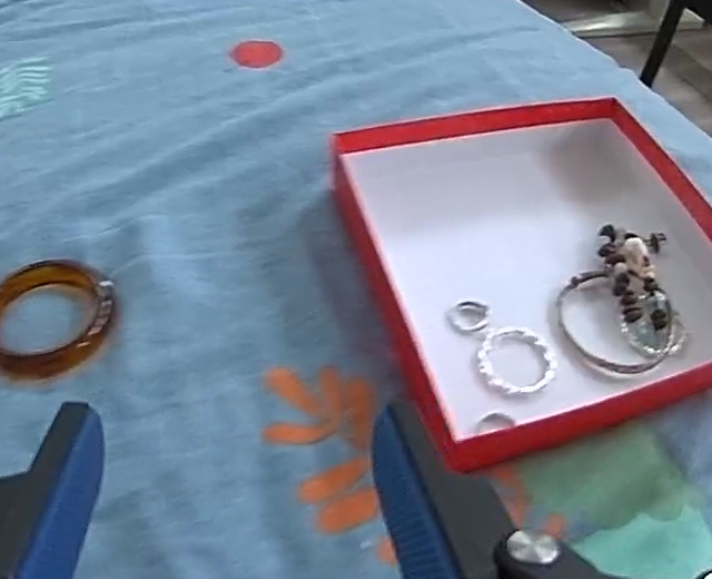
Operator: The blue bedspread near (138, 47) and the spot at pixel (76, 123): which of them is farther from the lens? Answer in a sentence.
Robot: Comparing the spot at pixel (76, 123) and the blue bedspread near (138, 47), the more distant object is the blue bedspread near (138, 47).
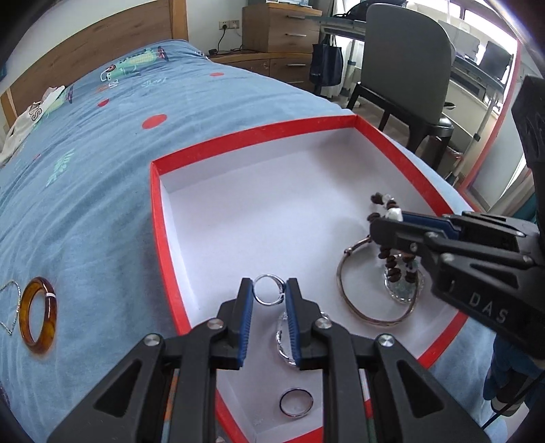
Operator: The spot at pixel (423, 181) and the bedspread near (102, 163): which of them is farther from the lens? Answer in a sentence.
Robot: Comparing the bedspread near (102, 163) and the spot at pixel (423, 181), the more distant object is the bedspread near (102, 163).
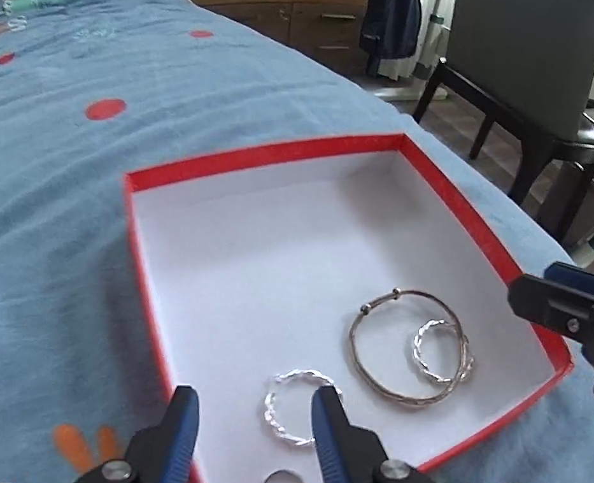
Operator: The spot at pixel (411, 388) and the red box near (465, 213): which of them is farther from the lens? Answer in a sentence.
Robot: Comparing the red box near (465, 213) and the spot at pixel (411, 388), the more distant object is the red box near (465, 213).
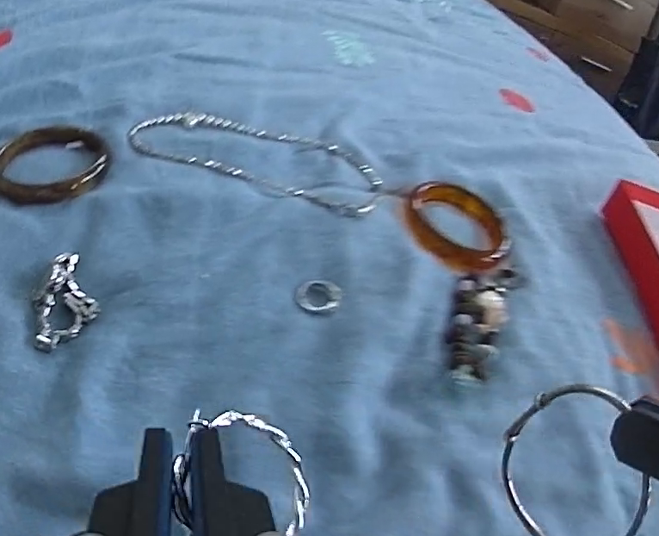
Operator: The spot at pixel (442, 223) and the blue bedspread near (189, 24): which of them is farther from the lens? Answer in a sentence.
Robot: Comparing the blue bedspread near (189, 24) and the spot at pixel (442, 223), the more distant object is the blue bedspread near (189, 24).
